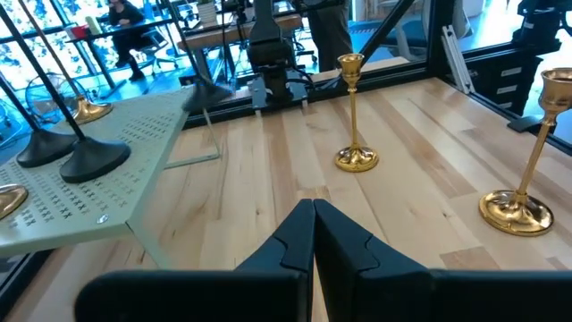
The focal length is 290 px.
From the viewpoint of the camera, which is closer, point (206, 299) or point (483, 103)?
point (206, 299)

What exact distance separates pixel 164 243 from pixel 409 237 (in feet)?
1.042

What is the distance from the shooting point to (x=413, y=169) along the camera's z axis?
1.398 feet

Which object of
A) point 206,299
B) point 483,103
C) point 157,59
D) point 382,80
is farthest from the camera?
point 157,59

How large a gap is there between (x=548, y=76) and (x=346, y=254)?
0.982 feet

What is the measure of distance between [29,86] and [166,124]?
4126 mm

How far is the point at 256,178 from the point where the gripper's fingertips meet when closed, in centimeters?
37.5

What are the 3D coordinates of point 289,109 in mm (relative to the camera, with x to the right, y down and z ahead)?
(3, -128, 679)

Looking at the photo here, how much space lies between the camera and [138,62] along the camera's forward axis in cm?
362.1

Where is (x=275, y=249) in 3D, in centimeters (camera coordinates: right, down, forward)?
(-0.3, 2.0, 6.7)

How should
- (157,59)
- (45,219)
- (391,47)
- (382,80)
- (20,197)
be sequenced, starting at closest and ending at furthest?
(45,219), (20,197), (382,80), (391,47), (157,59)

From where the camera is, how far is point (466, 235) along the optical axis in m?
0.320

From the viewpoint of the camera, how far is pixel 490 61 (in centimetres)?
66.8

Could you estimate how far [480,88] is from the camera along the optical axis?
0.701 meters

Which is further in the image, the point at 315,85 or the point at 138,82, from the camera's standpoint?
the point at 138,82

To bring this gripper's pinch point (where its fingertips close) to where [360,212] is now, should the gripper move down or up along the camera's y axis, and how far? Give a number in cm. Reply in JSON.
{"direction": "down", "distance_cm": 4.4}

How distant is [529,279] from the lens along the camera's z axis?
0.034 m

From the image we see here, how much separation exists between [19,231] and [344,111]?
54.2 cm

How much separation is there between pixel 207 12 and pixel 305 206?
2.174 metres

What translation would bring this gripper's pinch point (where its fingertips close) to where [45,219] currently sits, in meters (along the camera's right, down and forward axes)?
(-0.217, 0.028, 0.135)

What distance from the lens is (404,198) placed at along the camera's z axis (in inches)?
15.11

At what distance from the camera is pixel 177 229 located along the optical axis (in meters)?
0.414

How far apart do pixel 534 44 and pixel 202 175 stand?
2.628ft

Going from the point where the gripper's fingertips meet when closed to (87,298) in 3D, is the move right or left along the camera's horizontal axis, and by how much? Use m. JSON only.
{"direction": "left", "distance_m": 0.035}

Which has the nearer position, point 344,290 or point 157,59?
point 344,290

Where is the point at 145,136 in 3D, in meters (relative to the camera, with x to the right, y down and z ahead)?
(-0.173, -0.034, 0.348)

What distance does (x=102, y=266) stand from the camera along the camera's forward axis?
1.244 feet
